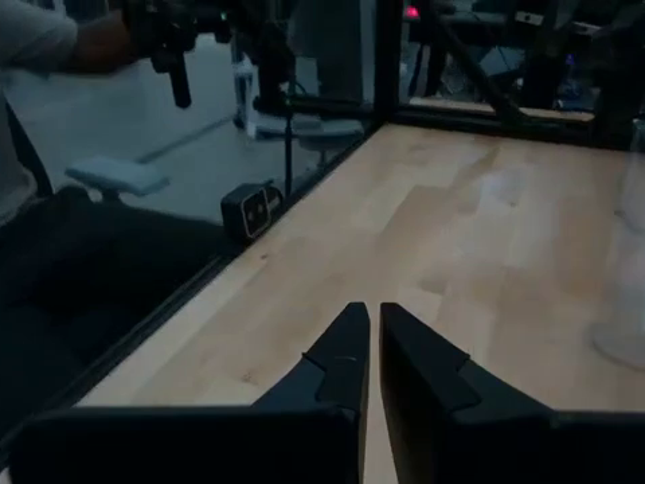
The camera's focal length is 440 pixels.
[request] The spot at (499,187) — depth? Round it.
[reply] 55 centimeters
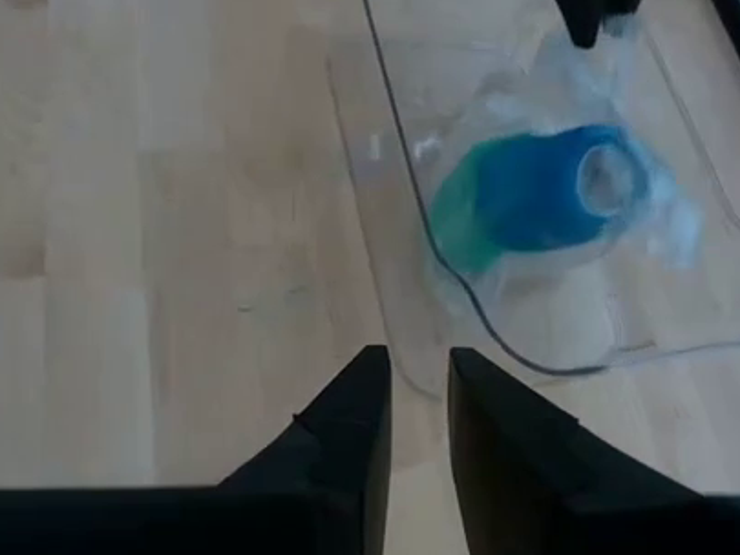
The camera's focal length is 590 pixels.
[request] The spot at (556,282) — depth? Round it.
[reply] 35 centimeters
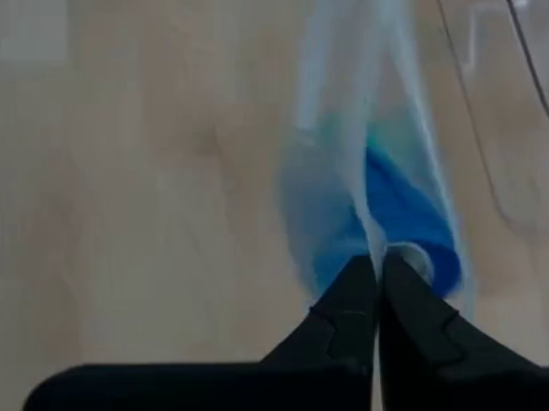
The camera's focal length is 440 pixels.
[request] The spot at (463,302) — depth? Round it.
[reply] 24 centimeters
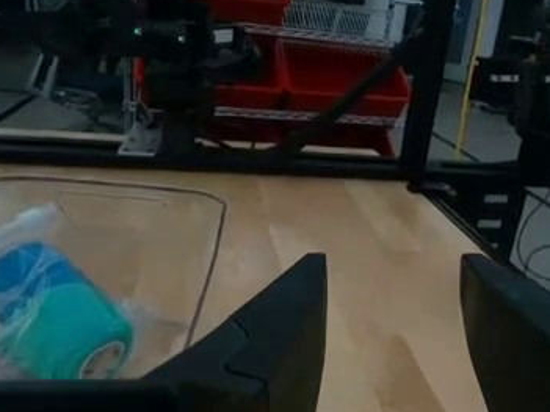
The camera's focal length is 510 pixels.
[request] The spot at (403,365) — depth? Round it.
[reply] 38 centimeters
